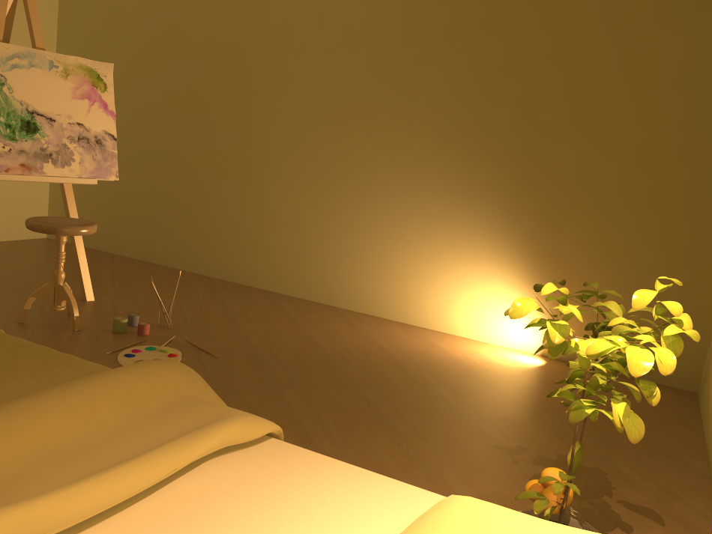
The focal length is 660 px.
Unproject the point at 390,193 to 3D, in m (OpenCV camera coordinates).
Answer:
(0.23, -0.49, 4.47)

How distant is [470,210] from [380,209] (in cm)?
62

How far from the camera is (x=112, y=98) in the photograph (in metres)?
4.08

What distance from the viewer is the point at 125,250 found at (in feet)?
18.0

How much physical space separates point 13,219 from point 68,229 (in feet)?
8.56

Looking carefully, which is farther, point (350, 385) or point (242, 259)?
point (242, 259)

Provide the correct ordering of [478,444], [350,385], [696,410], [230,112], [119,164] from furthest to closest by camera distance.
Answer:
[119,164]
[230,112]
[696,410]
[350,385]
[478,444]

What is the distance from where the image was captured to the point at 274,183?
190 inches

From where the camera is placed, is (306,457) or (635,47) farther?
(635,47)

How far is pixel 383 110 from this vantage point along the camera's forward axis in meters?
4.42

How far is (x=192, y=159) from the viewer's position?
201 inches

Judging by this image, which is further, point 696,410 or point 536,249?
point 536,249

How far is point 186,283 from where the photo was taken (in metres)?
4.83

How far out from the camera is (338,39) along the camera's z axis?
177 inches

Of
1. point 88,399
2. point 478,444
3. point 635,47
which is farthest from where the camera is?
point 635,47

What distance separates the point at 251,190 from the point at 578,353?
384 cm

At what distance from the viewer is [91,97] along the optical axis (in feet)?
13.0

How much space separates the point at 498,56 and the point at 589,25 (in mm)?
537

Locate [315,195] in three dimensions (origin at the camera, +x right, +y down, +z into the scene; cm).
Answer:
(-28, -50, 470)

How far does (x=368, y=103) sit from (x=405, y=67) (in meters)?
0.35

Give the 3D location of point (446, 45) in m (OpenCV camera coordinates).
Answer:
(0.57, -1.40, 4.20)

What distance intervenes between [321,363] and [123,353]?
0.99 meters

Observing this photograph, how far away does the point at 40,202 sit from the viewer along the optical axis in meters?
5.71
